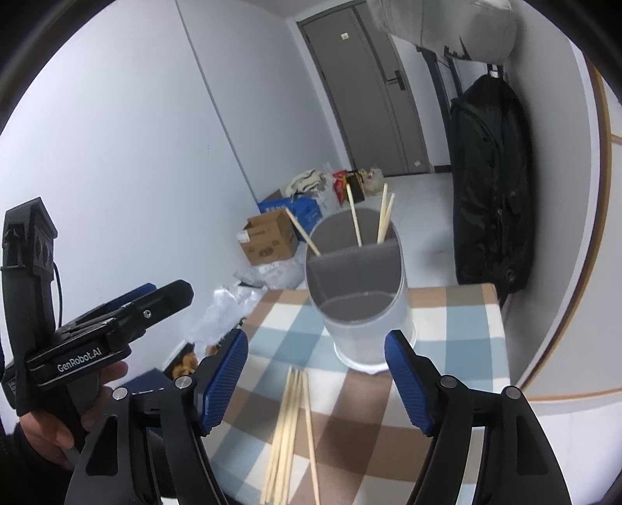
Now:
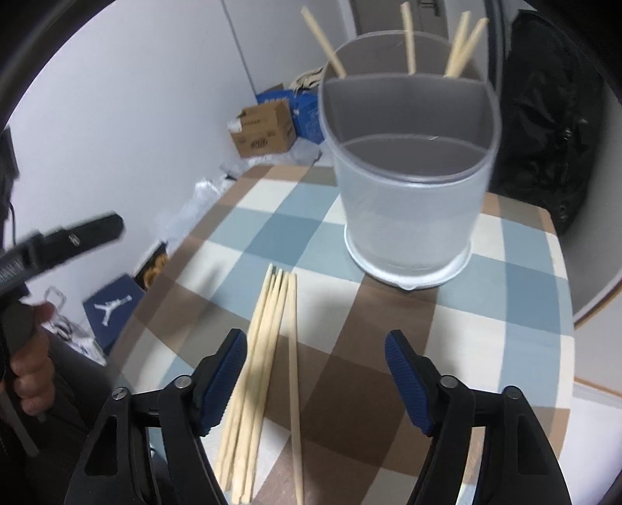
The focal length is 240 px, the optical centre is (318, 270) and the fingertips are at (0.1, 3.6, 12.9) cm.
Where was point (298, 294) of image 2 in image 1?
[309, 383]
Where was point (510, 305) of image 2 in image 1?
[450, 371]
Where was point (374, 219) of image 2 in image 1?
[347, 342]
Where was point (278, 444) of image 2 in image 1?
[303, 468]
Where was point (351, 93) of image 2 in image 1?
[323, 267]
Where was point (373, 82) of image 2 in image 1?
[335, 259]
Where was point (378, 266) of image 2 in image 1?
[354, 362]
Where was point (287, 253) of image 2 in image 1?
[300, 358]
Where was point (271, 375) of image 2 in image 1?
[296, 431]
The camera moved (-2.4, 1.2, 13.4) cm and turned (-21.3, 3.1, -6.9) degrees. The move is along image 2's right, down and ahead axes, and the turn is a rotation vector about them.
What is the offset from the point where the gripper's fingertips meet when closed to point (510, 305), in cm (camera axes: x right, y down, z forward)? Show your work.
Match in image 1: (450, 371)
Lens distortion: too large to triangulate
Depth ≈ 14.9 cm
Right of the camera ≈ 15.8 cm
Down from the camera ≈ 2.9 cm
Offset = (right, down, depth) - fingertips = (15.8, 2.9, 14.9) - (0.1, 3.6, 12.9) = (15.7, -0.7, 2.0) cm
Between the fingers? no
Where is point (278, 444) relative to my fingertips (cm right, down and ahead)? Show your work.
Match in image 1: (303, 468)
Lens distortion: too large to triangulate
Depth ≈ 13.0 cm
Right of the camera ≈ -2.7 cm
Down from the camera ≈ 11.8 cm
Offset = (right, down, depth) - fingertips = (-2.7, 11.8, 13.0) - (0.1, 3.6, 12.9) = (-2.8, 8.2, 0.1) cm
Between the fingers? no
